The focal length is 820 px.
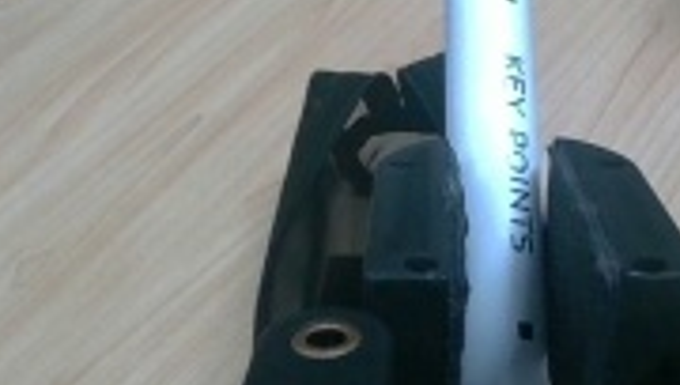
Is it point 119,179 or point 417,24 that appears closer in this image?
point 119,179

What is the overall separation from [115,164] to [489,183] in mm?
314

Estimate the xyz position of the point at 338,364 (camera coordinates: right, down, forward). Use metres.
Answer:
(0.000, 0.015, 0.071)

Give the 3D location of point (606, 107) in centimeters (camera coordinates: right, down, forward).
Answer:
(11.8, -3.8, 35.3)

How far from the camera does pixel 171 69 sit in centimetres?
42.7

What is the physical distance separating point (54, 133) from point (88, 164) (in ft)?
0.106

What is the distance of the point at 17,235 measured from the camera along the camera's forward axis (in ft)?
1.235

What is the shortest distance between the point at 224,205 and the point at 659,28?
21.8 cm

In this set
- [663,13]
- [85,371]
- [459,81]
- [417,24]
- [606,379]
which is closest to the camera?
[606,379]

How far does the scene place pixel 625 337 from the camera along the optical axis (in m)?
0.075

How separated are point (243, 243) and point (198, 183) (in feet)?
0.142

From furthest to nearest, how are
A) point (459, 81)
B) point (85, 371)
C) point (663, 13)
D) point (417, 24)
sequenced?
point (417, 24)
point (663, 13)
point (85, 371)
point (459, 81)

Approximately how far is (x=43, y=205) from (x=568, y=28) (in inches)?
10.17

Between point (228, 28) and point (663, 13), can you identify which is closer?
point (663, 13)

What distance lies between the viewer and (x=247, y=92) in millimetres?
405

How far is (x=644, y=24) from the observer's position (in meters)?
0.381

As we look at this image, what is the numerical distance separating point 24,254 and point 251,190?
3.96 inches

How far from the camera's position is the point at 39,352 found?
33.4cm

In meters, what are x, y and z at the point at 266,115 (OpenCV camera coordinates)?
(-0.034, -0.037, 0.393)

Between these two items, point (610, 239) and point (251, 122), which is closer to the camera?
point (610, 239)

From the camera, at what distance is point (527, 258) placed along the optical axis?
9.9 centimetres

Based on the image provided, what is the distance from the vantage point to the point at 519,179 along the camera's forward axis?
0.104m

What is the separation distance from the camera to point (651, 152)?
1.090 ft
